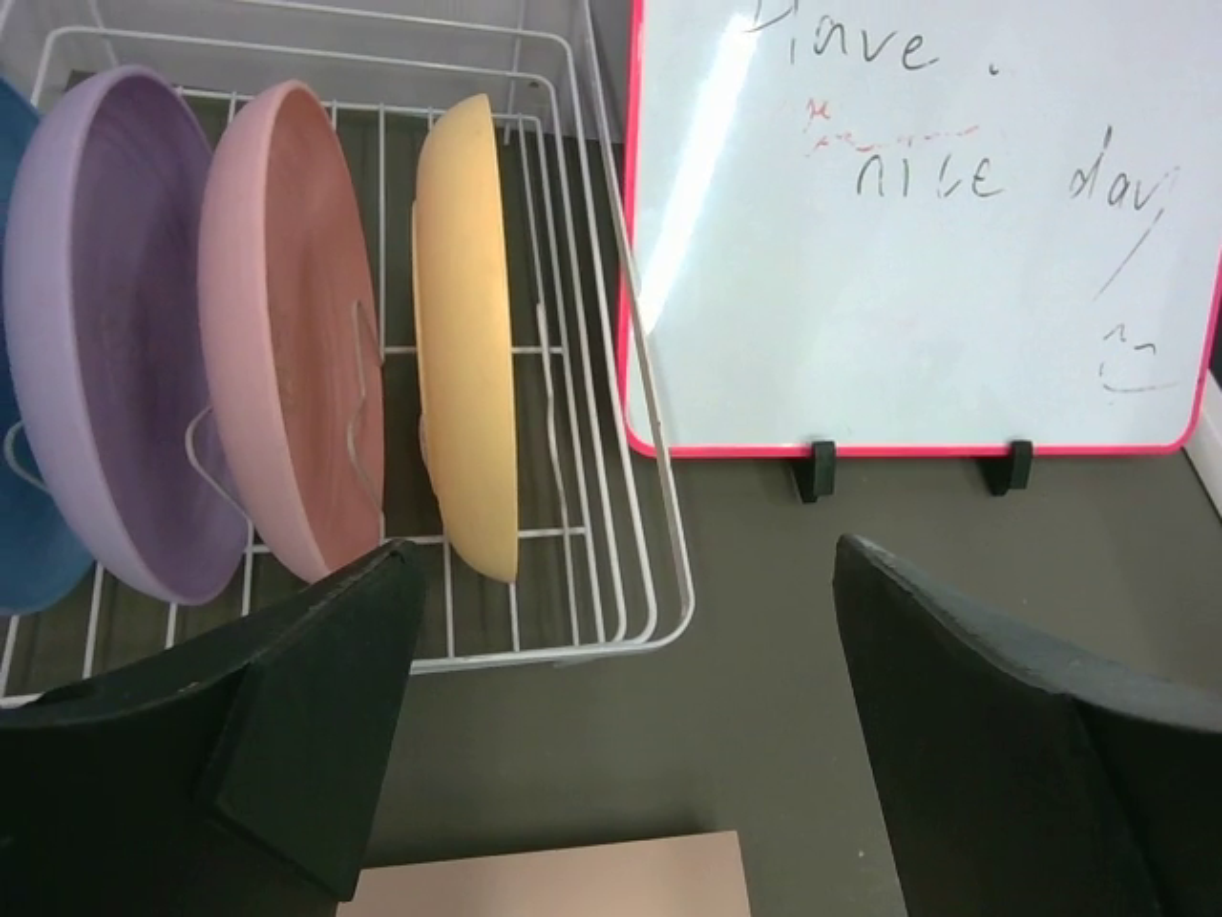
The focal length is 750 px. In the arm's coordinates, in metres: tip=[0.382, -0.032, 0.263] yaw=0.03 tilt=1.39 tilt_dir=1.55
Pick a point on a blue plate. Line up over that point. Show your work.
Blue plate: pixel (44, 562)
Spot straight below the gripper: (514, 745)
Gap right in the picture: about -0.197 m
Gap up in the picture: about 0.052 m
Picture right, in the arm's axes = (cos(yaw), sin(yaw)) = (cos(0.03), sin(0.03)) = (1.000, 0.030)
Picture up, in the arm's axes = (-sin(yaw), cos(yaw)) = (-0.030, 1.000)
Move = gap right * picture right + gap up * picture up = -0.197 * (1.000, 0.030) + 0.052 * (-0.030, 1.000) = (-0.199, 0.046) m
New position = tip + move = (0.382, -0.032) + (-0.199, 0.046) = (0.183, 0.014) m
Length of the move = sqrt((-0.199)^2 + 0.046^2) = 0.204 m
Lined up before moving (within 0.02 m)? 0.204 >= 0.02, so no
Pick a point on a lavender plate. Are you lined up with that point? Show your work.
Lavender plate: pixel (104, 214)
Spot straight below the gripper: (514, 745)
Gap right in the picture: about -0.172 m
Gap up in the picture: about 0.148 m
Picture right, in the arm's axes = (cos(yaw), sin(yaw)) = (cos(0.03), sin(0.03)) = (1.000, 0.030)
Picture up, in the arm's axes = (-sin(yaw), cos(yaw)) = (-0.030, 1.000)
Move = gap right * picture right + gap up * picture up = -0.172 * (1.000, 0.030) + 0.148 * (-0.030, 1.000) = (-0.176, 0.143) m
New position = tip + move = (0.382, -0.032) + (-0.176, 0.143) = (0.206, 0.111) m
Length of the move = sqrt((-0.176)^2 + 0.143^2) = 0.227 m
Lined up (within 0.02 m)? 0.227 >= 0.02, so no
